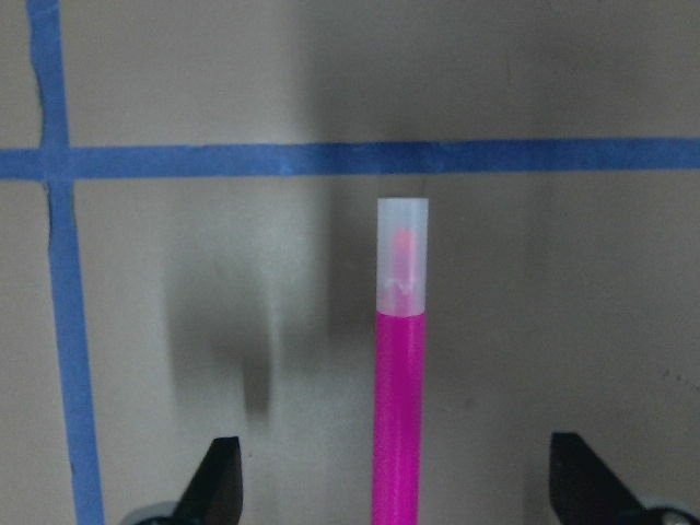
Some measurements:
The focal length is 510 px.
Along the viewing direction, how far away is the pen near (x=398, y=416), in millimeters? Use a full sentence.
The pen near (x=398, y=416) lies at roughly 171 mm from the camera.
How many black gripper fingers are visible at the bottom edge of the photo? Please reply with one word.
Two
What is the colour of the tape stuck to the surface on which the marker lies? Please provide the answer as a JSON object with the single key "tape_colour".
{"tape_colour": "blue"}
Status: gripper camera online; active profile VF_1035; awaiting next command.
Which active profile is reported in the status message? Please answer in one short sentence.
The active profile is VF_1035.
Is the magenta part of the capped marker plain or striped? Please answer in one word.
Plain
